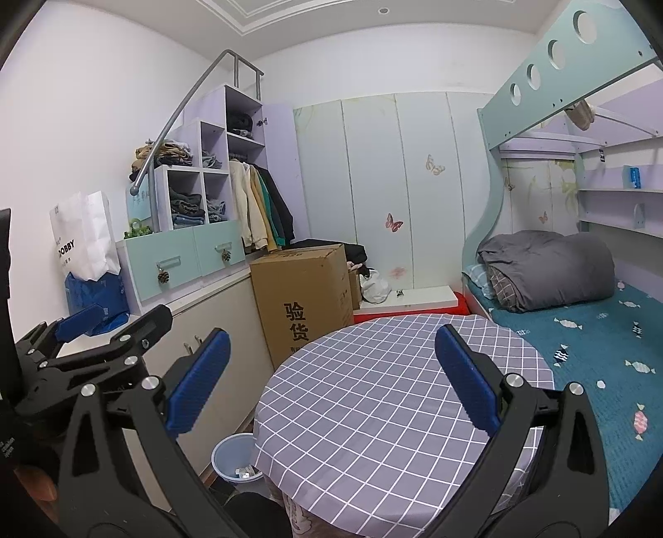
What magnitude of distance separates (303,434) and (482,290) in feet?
4.74

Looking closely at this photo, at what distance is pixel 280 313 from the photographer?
129.0 cm

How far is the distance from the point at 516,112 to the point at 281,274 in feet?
4.88

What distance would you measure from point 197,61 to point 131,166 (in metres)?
1.19

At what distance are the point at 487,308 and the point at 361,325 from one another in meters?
0.92

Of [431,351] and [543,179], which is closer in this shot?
[431,351]

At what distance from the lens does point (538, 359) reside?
0.35 metres

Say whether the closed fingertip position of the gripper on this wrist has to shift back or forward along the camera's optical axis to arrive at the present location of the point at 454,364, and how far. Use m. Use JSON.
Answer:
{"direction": "back", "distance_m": 0.040}

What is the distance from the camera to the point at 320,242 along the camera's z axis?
180.0cm

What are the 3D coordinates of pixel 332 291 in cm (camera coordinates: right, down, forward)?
(-0.1, 17.0, 120.2)

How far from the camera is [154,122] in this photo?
44.04 inches

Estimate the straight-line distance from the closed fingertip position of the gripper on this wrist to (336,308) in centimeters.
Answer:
111.1

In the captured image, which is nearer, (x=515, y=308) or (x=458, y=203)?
(x=515, y=308)

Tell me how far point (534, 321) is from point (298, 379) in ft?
3.63

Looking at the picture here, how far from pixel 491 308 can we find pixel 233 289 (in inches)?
52.54

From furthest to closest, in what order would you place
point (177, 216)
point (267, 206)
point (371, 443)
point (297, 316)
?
point (267, 206) > point (297, 316) > point (177, 216) > point (371, 443)

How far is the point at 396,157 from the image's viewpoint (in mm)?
1666

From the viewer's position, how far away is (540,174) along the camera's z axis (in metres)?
1.37

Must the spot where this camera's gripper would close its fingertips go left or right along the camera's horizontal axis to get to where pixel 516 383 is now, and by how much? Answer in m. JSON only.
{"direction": "right", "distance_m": 0.060}

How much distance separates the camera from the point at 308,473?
24.3cm

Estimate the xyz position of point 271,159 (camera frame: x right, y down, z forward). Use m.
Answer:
(-0.458, -0.724, 1.786)

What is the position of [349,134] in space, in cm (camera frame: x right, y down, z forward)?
(12.1, -87.8, 171.0)

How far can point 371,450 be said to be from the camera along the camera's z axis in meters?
0.28

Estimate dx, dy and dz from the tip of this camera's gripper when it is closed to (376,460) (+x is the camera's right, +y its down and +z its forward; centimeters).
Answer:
(5.7, 23.6, 12.5)

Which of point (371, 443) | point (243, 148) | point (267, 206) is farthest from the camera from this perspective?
point (243, 148)

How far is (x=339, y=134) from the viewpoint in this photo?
1.73 m

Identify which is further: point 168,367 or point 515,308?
point 515,308
